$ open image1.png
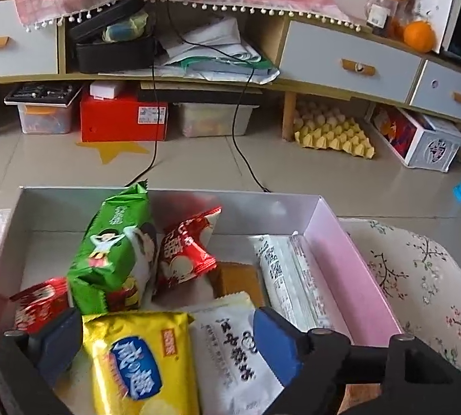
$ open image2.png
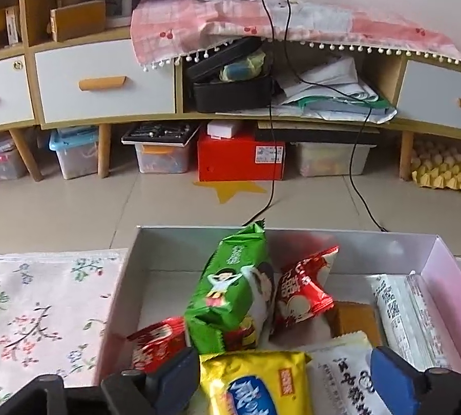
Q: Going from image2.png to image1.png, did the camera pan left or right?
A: Right.
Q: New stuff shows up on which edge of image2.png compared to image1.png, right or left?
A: Left.
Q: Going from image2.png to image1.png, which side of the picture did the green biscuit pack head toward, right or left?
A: Left.
